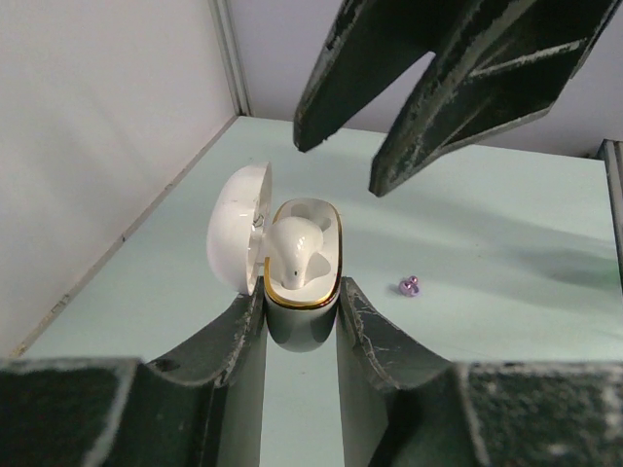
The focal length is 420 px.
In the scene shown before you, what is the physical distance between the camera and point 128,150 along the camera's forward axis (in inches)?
26.94

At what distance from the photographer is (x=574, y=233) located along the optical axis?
23.51 inches

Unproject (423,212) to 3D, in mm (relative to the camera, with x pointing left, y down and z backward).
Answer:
(-175, -33, -654)

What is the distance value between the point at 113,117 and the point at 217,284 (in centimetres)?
30.8

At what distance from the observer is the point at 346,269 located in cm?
59.0

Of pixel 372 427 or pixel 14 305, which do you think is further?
pixel 14 305

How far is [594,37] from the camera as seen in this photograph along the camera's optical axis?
0.411ft

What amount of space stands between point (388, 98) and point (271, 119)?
253 millimetres

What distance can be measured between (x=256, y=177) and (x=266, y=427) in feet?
1.279

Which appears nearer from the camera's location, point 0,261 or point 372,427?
point 372,427

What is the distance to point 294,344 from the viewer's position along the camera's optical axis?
126mm

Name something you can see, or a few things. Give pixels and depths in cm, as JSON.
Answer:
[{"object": "seated white earbud", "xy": [293, 252], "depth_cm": 11.8}, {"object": "white charging case", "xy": [302, 329], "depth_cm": 12.0}]

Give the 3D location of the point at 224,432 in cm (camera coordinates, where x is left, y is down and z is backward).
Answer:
(1.3, 2.9, -6.1)

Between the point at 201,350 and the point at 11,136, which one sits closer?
the point at 201,350

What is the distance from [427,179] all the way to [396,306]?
0.267m

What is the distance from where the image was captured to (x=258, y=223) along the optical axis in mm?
127

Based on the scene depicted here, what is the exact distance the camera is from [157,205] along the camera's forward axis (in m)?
0.738

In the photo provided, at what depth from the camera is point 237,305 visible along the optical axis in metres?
0.118
